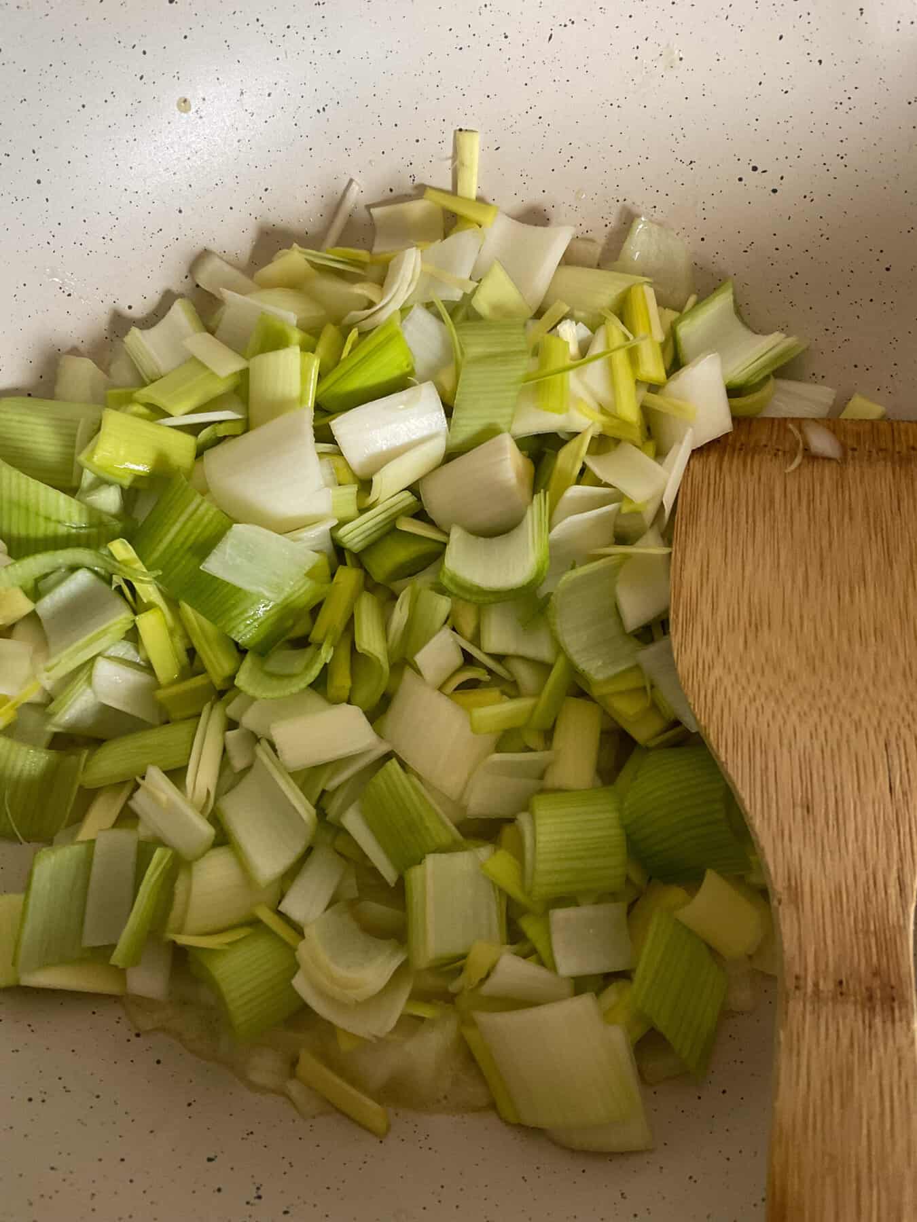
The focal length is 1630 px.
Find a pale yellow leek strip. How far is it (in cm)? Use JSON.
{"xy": [490, 1075], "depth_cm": 31.0}
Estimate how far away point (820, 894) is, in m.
0.290
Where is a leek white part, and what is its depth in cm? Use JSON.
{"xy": [562, 1063], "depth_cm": 30.4}
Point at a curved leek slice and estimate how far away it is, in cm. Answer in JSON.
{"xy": [731, 339], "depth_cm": 35.3}
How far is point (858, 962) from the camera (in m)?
0.286
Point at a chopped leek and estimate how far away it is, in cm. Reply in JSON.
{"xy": [680, 989], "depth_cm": 31.0}
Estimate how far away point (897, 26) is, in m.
0.339
